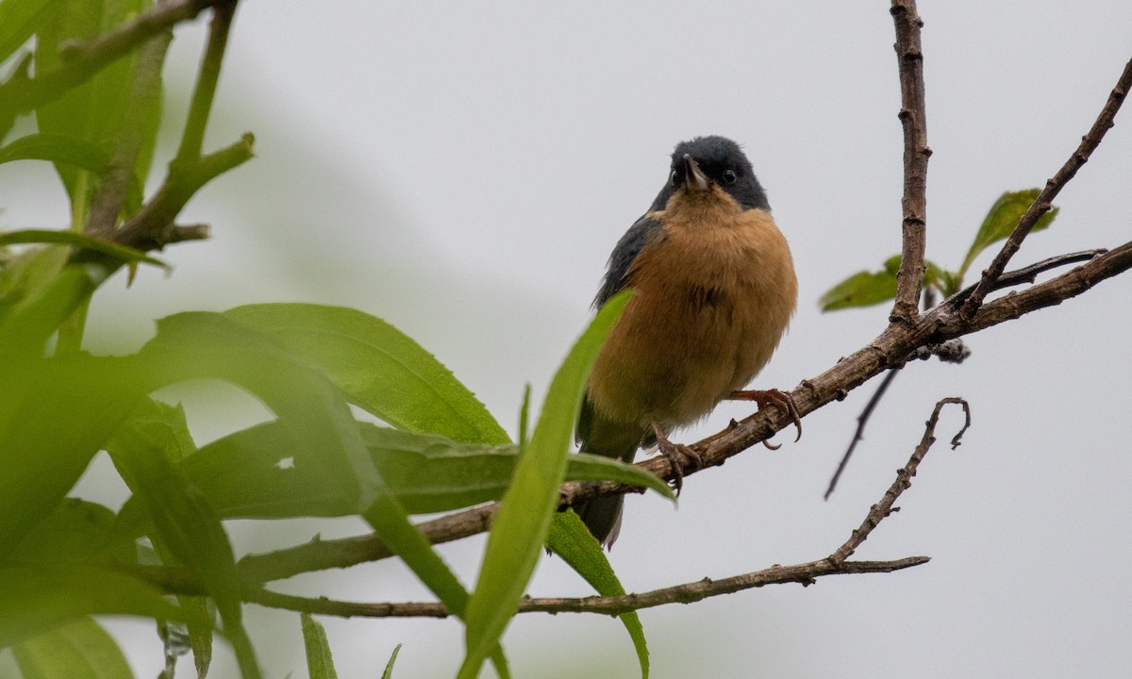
Query: Give me the direct distance from the thin twig seen at column 674, row 590 to the leaf cluster seen at column 935, row 273.
Result: 6.4 in
Query: The thin twig seen at column 674, row 590 vs the leaf cluster seen at column 935, row 273: is the first one farther from the camera?
Result: nope
Query: Would the spot at column 112, row 9 be farther from the viewpoint than the spot at column 60, row 299?
Result: yep
Query: The spot at column 406, row 455 closer than 8 in to the lens?
Result: nope
Query: Find the distance between the spot at column 406, row 455 and the spot at column 60, row 299.
Result: 2.5 in
Query: How far does the camera sit from the spot at column 318, row 325?
Result: 11.4 in
